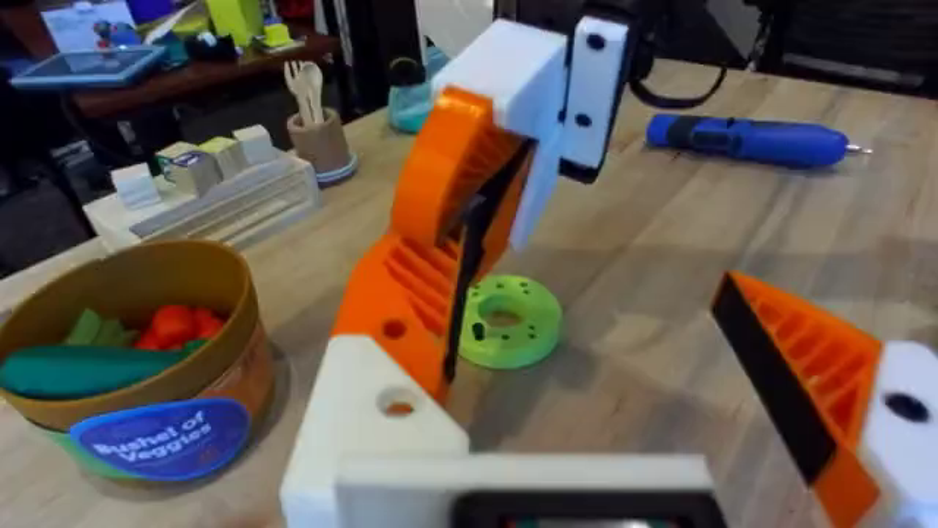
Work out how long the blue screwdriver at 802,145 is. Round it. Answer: 25 cm or so.
